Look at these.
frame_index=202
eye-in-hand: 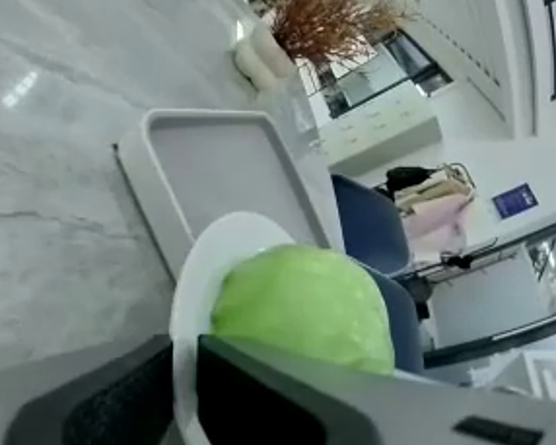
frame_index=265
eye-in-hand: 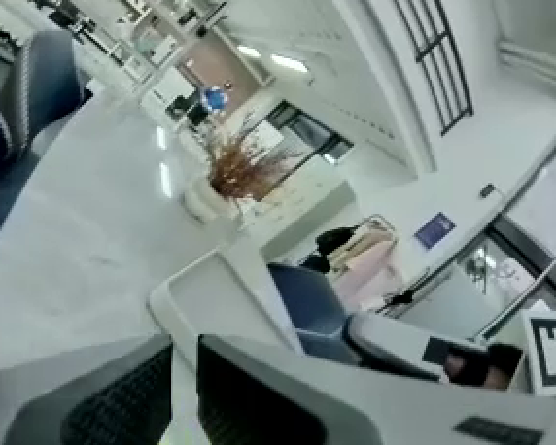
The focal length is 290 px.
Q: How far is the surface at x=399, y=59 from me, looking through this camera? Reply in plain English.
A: 284.7 cm or so.
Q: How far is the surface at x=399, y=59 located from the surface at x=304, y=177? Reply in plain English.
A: I get 226.4 cm.
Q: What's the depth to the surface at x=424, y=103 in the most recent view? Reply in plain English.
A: 334.8 cm or so.
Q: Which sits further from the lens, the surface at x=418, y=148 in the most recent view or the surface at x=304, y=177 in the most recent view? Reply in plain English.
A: The surface at x=304, y=177 in the most recent view is farther.
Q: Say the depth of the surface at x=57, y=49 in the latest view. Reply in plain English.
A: It's about 46.3 cm away.
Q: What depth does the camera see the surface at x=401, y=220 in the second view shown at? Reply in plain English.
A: Approximately 405.5 cm.
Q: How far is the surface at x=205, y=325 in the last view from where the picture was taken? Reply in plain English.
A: 39.1 cm.
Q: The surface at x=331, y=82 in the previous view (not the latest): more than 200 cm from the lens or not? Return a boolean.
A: true
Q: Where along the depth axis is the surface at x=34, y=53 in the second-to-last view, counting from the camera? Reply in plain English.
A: It's about 13.8 cm away.
